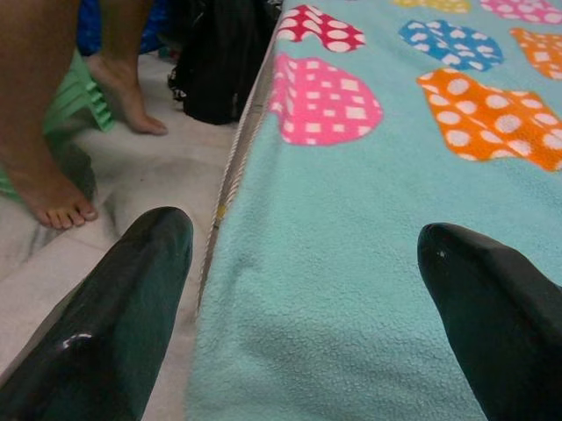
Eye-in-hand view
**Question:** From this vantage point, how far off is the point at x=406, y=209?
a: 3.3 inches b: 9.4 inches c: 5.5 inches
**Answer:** b

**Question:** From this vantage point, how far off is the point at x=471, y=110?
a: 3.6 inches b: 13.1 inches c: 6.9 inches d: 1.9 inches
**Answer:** b

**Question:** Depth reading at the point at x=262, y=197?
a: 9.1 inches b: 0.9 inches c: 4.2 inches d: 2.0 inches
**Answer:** a

